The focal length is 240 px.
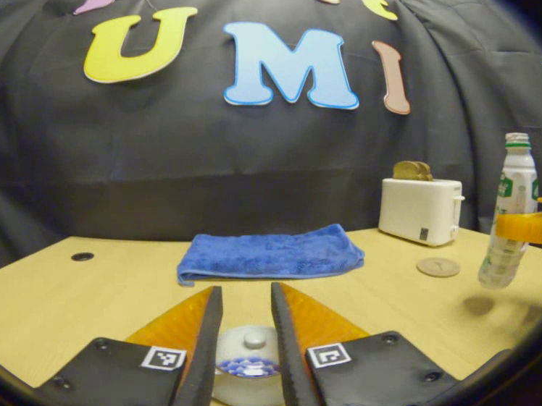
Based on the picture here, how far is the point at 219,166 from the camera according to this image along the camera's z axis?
21.15 inches

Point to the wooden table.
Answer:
[65, 307]

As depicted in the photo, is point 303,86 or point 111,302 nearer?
point 111,302

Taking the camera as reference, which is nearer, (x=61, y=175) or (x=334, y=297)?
(x=334, y=297)

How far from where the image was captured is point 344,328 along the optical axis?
8.0 cm

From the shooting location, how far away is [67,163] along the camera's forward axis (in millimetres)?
428

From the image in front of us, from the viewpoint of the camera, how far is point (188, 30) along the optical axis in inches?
17.74

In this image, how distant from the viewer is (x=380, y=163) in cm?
64.5

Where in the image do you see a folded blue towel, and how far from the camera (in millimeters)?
(272, 251), 456 millimeters

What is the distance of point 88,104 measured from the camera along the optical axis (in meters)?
0.411

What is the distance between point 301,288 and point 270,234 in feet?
0.719

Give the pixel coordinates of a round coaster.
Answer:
(438, 266)

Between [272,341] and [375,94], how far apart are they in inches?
30.21

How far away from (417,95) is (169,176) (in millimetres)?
912

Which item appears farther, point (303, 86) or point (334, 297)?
point (303, 86)

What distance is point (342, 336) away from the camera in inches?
2.94

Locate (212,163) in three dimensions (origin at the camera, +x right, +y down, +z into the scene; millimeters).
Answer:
(-139, -108, 532)

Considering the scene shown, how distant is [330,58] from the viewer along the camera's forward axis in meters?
0.548

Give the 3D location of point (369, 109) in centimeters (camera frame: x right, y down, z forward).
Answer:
(31.3, -31.1, 60.7)

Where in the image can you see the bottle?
(509, 205)

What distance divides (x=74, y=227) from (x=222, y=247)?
18.43 inches

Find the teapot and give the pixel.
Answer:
[250,375]
